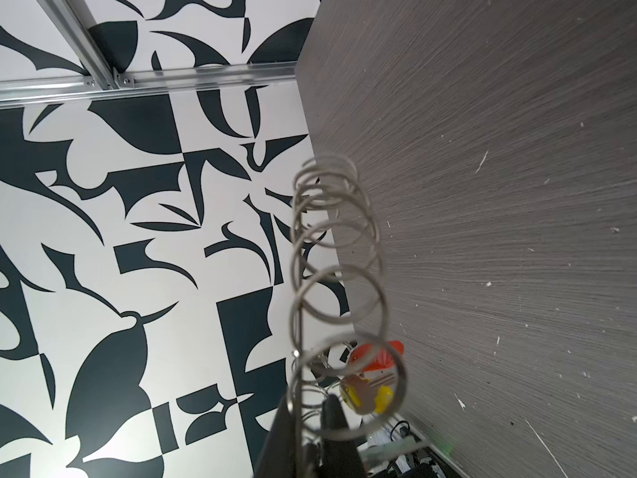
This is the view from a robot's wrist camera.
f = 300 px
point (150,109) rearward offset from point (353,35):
0.200m.
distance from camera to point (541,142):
0.240m.
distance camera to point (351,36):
0.455m.
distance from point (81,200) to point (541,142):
0.752m.
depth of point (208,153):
0.687m.
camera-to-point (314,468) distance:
0.077m.
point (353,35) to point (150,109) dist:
0.469m.
